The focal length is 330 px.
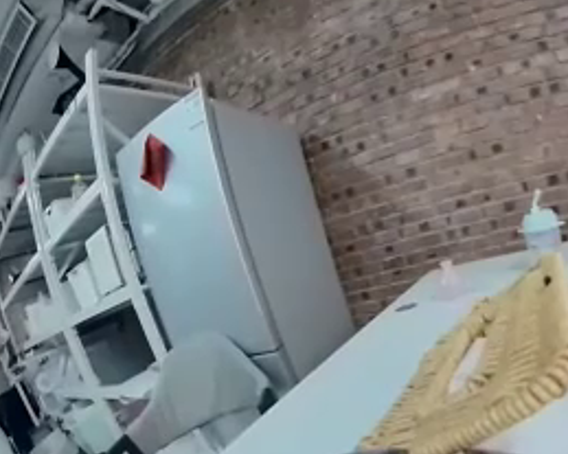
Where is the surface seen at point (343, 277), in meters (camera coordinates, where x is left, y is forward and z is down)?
(-0.267, 1.557, 0.235)

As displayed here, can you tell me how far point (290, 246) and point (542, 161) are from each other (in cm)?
101.9

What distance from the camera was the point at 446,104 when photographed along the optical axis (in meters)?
1.206

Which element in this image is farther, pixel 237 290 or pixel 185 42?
pixel 185 42

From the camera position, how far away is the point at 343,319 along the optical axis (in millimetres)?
1425

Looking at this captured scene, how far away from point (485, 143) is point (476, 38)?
442 millimetres

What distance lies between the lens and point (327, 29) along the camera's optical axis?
1.508 metres

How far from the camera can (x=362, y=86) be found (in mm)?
1420

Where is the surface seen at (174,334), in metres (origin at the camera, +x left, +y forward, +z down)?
(0.437, 1.319, 0.391)

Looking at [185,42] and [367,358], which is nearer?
[367,358]

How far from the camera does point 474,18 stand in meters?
1.109

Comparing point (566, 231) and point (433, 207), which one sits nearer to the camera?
point (566, 231)

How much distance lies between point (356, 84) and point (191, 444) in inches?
67.93

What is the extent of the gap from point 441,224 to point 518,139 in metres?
0.467

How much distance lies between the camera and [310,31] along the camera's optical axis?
5.132 ft

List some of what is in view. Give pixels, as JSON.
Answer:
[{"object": "lid", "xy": [503, 352]}]

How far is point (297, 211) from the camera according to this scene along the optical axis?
1.386 m

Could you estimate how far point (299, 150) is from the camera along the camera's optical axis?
1.525m
